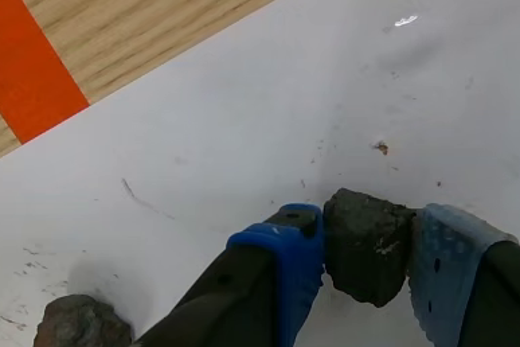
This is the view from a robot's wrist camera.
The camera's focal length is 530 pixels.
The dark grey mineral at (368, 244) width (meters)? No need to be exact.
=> Something like 0.02 meters.
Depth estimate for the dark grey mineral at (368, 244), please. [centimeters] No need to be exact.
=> Approximately 13 centimeters.
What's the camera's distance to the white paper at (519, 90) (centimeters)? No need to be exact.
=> The camera is 11 centimeters from the white paper at (519, 90).
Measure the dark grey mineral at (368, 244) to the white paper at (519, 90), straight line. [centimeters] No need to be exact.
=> Roughly 5 centimeters.
